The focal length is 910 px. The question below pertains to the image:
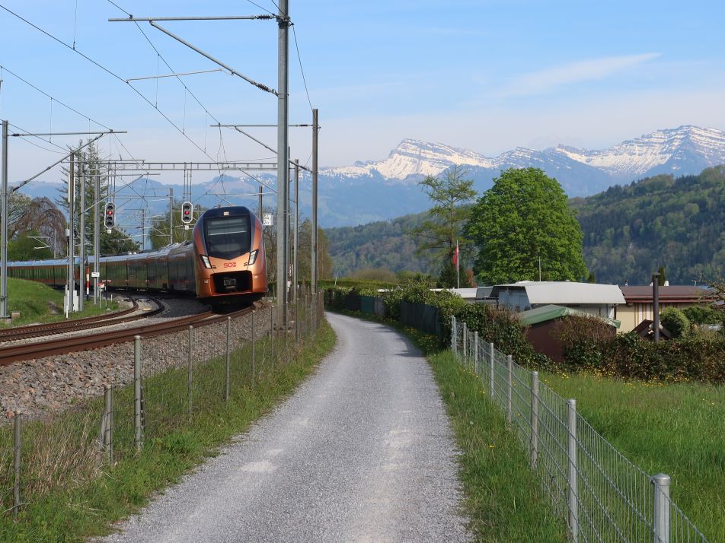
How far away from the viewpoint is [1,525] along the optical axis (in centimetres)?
742

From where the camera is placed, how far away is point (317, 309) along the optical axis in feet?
123

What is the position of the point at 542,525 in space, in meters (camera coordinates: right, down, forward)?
(1.51, 2.13, 7.63)

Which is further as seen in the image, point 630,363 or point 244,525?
point 630,363

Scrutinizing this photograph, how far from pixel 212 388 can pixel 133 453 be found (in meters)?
4.15

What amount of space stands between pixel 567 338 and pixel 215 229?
45.3 ft

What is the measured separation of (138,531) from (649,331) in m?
40.3

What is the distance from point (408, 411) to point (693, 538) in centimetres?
916

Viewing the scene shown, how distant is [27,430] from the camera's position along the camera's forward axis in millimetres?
9650

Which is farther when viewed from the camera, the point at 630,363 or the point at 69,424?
the point at 630,363

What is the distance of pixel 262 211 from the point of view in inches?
2132

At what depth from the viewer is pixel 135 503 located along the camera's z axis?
882 centimetres

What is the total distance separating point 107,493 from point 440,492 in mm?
3397

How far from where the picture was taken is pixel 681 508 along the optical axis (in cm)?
817

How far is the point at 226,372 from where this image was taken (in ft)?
48.7

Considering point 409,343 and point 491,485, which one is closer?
point 491,485

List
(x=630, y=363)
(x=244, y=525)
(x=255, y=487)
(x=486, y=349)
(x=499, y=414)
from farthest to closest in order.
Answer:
(x=630, y=363) > (x=486, y=349) > (x=499, y=414) > (x=255, y=487) > (x=244, y=525)

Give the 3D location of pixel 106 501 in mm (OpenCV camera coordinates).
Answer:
(-2405, 2162, 8518)

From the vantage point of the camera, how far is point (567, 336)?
89.1 ft

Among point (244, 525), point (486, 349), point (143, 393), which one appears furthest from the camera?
point (486, 349)

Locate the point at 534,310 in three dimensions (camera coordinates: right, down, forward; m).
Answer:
(5.82, 1.32, 30.73)

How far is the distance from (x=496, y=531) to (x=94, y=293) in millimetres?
43340

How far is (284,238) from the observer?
84.5ft
